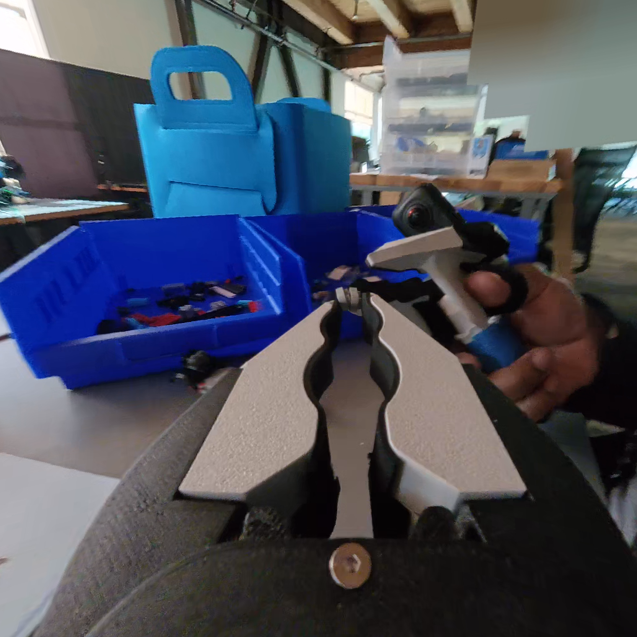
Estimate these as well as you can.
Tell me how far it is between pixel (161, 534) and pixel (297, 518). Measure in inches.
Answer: 5.8
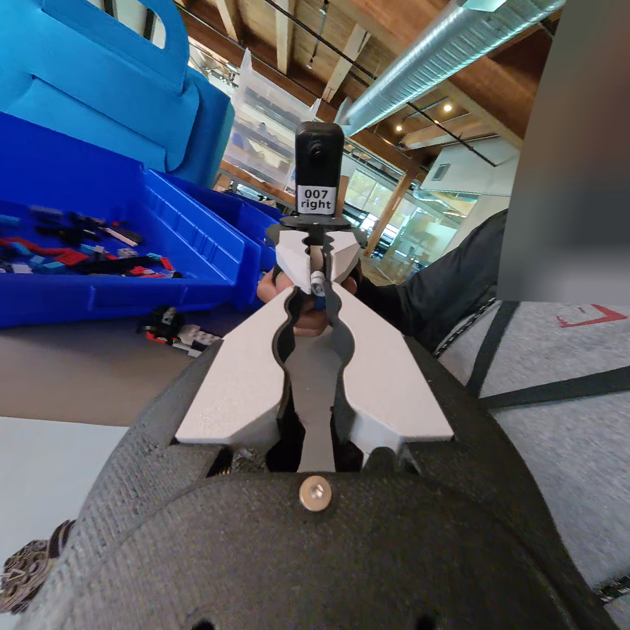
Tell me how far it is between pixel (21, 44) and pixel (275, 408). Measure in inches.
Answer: 25.7
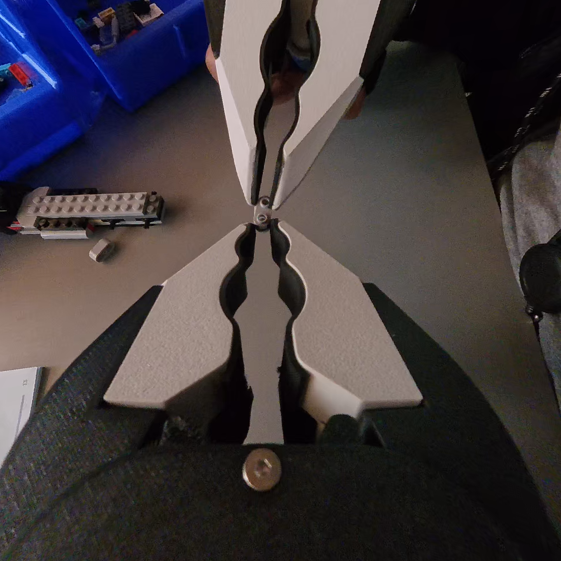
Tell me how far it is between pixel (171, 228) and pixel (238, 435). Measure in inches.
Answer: 5.1
